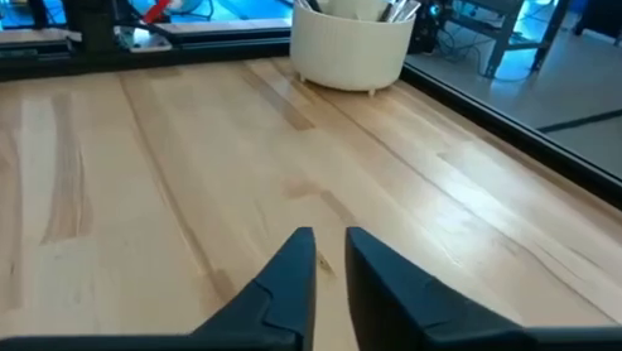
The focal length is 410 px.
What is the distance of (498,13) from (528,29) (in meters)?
0.673

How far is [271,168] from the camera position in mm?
357

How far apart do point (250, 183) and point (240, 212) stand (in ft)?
0.119

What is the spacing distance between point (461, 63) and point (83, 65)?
131.19 inches

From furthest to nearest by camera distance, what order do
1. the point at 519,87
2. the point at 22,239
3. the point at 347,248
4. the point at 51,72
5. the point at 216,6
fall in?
the point at 216,6 → the point at 519,87 → the point at 51,72 → the point at 22,239 → the point at 347,248

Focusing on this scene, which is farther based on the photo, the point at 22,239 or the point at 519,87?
the point at 519,87

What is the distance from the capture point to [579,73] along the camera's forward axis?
135.07 inches

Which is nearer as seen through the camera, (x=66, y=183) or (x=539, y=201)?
(x=66, y=183)

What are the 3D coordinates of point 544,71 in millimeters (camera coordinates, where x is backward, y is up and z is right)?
(-3404, 853, 1909)

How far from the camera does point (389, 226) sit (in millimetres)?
311

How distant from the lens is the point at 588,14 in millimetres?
4415

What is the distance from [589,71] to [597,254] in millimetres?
3971

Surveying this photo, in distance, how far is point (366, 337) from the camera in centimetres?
8.7

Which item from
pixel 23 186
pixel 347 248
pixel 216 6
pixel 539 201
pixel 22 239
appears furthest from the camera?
pixel 216 6

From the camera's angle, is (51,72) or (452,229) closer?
(452,229)

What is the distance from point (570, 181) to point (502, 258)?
0.517 ft

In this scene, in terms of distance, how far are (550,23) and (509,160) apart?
3.503m

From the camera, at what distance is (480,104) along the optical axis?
48.0 centimetres

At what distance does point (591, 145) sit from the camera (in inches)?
92.94

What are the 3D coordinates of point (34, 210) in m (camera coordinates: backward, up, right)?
(-0.280, -0.024, -0.195)

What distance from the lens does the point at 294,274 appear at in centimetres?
7.7

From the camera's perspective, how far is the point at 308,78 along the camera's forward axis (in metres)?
0.500

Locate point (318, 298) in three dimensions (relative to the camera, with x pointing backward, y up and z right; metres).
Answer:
(-0.248, -0.074, 0.004)
